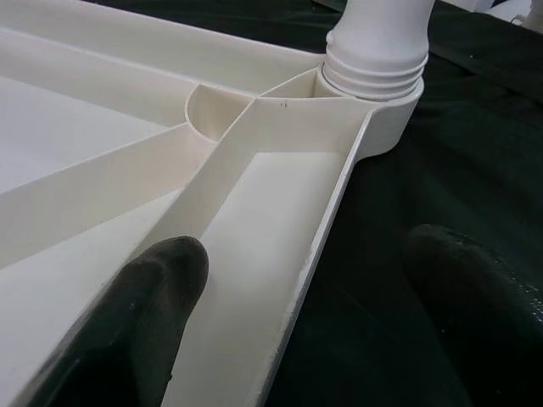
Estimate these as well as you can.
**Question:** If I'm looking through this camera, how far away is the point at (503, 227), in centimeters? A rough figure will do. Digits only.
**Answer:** 16

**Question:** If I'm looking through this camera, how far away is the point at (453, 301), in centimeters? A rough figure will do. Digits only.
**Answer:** 8

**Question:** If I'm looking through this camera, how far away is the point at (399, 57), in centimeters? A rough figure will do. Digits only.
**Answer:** 15

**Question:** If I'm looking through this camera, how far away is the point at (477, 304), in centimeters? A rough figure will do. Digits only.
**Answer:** 7

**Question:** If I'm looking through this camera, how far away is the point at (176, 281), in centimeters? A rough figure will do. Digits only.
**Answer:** 8

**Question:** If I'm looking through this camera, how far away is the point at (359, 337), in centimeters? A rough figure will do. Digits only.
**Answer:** 12

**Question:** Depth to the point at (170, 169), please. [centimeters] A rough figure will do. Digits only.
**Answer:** 16

